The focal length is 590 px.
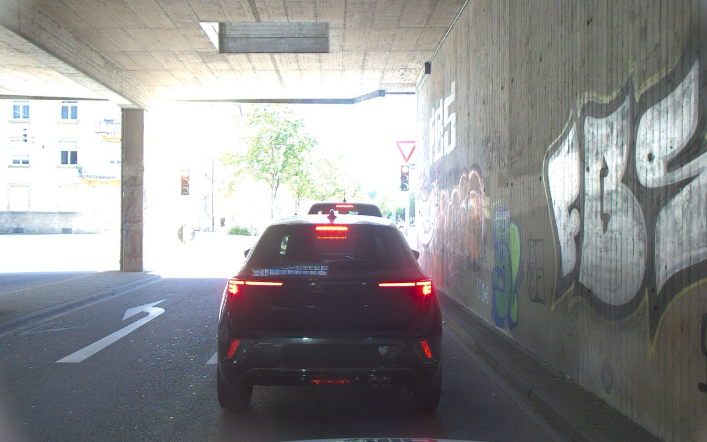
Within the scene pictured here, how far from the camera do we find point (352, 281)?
4295 mm

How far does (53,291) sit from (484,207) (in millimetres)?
8032

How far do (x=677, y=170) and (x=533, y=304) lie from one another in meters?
2.98

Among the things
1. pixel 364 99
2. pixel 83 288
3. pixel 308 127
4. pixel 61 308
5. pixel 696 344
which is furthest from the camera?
pixel 308 127

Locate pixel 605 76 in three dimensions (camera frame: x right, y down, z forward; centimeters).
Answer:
(204, -111, 492)

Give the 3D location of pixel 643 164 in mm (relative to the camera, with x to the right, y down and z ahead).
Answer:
(2069, -368, 4326)

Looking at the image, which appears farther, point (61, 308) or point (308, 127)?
point (308, 127)

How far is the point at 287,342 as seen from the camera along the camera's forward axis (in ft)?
14.2

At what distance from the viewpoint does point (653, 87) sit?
13.7 feet

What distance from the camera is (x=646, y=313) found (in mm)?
4236

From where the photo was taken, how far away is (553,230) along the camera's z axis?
6.05 meters

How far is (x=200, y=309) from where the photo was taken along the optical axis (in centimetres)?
983

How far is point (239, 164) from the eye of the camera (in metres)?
55.5

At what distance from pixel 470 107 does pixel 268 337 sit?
6.49 metres

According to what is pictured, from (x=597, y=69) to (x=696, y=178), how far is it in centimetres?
171

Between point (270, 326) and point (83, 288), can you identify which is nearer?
point (270, 326)

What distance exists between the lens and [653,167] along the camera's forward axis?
4.16 meters

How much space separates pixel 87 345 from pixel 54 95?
12002mm

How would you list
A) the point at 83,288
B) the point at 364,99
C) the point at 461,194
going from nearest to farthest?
the point at 461,194 → the point at 83,288 → the point at 364,99

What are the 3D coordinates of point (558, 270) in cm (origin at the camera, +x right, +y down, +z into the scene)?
(199, 50, 595)

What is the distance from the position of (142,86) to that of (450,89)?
8276 millimetres

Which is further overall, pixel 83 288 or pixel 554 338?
pixel 83 288

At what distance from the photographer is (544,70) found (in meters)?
6.30
